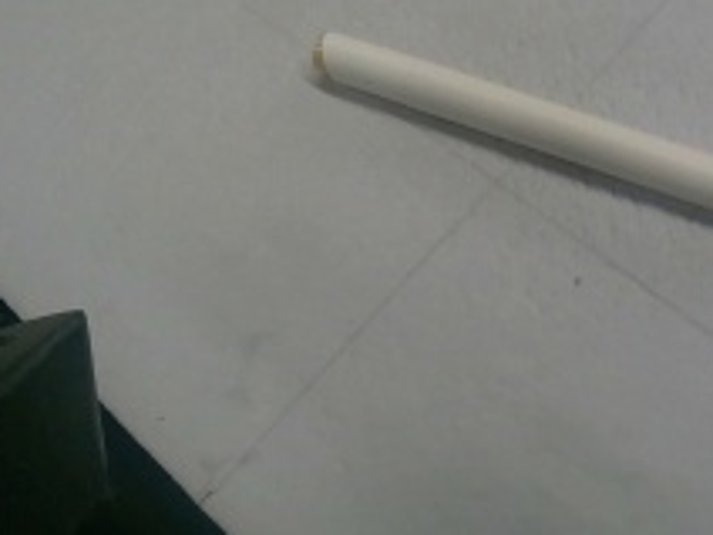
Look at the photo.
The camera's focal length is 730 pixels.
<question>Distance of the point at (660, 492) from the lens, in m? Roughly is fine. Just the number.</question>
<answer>0.16</answer>
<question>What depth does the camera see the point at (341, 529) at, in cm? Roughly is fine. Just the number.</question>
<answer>17</answer>
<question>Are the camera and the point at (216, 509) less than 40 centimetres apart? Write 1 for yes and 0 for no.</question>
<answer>1</answer>
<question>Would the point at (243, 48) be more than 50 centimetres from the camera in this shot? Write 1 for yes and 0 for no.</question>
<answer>0</answer>
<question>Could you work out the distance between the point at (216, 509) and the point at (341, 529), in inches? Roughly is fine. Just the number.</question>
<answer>1</answer>
